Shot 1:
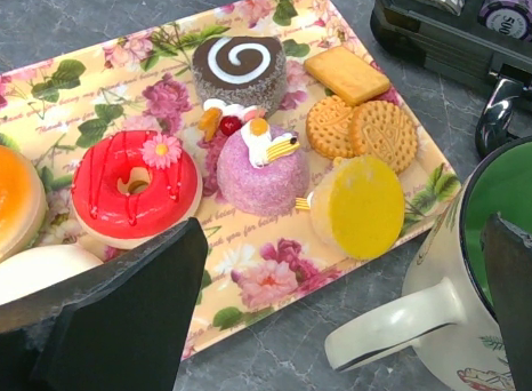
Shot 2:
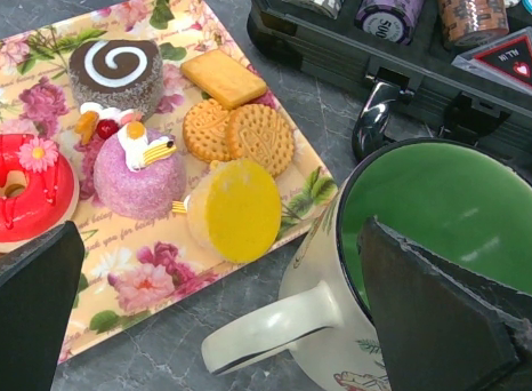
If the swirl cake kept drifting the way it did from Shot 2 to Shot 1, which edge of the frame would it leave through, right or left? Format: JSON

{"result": "right"}

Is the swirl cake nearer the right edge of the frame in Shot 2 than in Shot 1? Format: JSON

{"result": "no"}

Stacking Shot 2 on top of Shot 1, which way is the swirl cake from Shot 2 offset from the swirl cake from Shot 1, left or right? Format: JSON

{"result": "left"}

